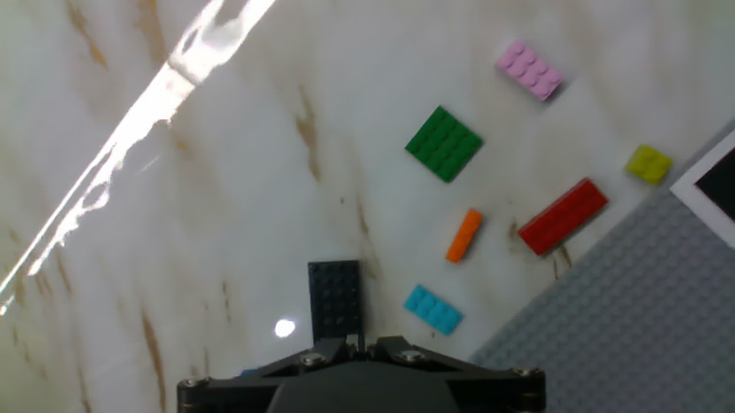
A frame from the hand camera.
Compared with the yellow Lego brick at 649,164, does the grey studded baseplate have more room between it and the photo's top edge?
yes
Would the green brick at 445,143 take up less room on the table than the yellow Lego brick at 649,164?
no
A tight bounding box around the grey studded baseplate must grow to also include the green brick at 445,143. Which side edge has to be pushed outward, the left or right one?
left
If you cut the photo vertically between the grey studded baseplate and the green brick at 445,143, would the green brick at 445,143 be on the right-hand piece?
no
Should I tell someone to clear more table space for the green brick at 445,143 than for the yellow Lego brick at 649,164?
yes
